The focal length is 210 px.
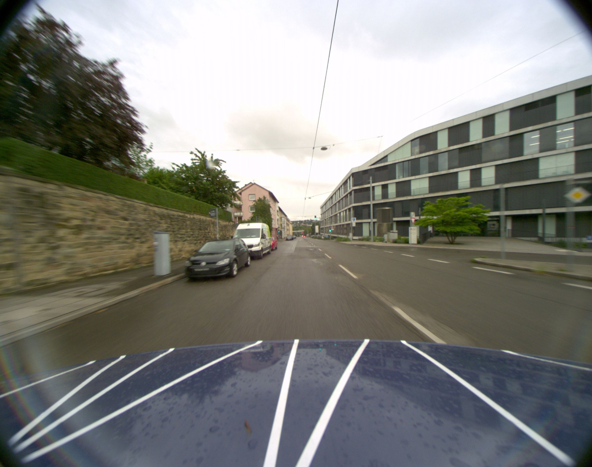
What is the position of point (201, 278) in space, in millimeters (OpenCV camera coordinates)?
(-3234, 1423, 7014)

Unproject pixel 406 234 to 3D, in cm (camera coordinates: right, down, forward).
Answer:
(2011, -28, 3818)

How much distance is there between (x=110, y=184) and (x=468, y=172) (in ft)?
137

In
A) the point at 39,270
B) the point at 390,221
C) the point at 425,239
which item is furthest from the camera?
the point at 390,221

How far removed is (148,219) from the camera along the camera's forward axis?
10.5 meters

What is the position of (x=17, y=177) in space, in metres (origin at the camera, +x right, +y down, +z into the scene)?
(-7.95, -1.65, 5.92)

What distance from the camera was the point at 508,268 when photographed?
9442 mm

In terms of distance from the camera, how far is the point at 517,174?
28087mm

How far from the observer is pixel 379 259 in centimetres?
1392

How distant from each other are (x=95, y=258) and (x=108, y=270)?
0.72 metres

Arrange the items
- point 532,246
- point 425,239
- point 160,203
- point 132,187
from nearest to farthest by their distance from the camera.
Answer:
point 132,187 < point 160,203 < point 532,246 < point 425,239

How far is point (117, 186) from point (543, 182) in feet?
135

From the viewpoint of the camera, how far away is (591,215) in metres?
24.1

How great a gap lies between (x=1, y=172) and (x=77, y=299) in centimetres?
402

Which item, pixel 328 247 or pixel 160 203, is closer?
pixel 160 203

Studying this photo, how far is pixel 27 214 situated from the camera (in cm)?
583

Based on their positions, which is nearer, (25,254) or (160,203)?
(25,254)

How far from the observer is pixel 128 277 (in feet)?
26.3

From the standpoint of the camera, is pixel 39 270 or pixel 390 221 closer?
pixel 39 270

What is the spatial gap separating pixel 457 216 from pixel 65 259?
92.9 feet

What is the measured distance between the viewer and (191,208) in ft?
50.1

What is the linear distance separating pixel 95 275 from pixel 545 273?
16917mm

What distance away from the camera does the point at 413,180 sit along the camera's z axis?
36.8m
